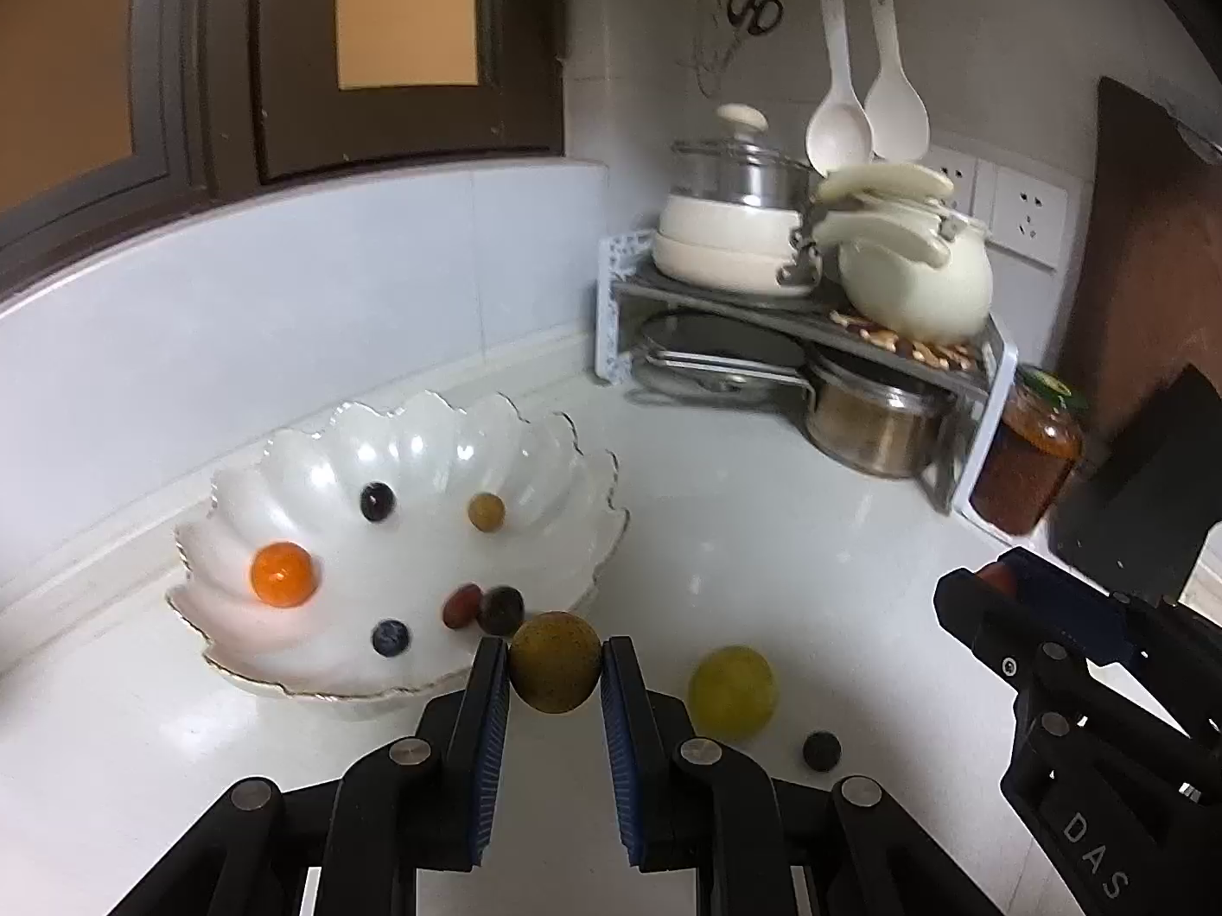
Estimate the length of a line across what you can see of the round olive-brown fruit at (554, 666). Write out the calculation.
Physical span ≈ 2.3 cm
Endpoints: (554, 612), (554, 713)
Span in pixels = 713 − 612 = 101 px
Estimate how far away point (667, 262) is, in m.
0.469
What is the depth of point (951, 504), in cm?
37.3
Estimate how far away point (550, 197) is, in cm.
47.8
